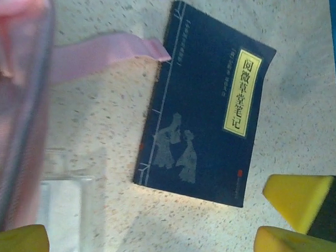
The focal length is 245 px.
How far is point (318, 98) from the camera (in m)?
0.384
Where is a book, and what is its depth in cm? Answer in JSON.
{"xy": [206, 131], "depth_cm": 24.4}
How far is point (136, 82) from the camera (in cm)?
21.9
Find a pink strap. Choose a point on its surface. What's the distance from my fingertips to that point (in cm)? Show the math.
Where the fingertips would meet: at (150, 239), depth ≈ 9.3 cm
Pink strap: at (103, 56), depth ≈ 20.2 cm
Ahead = object depth - fingertip depth = 20.2 - 9.3 = 10.9 cm
Right of the fingertips ≈ -3.7 cm
Down from the fingertips ≈ -11.2 cm
Straight-line distance = sqrt(ahead^2 + right^2 + down^2) = sqrt(10.9^2 + (-3.7)^2 + (-11.2)^2) = 16.1 cm
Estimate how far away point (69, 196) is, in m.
0.183
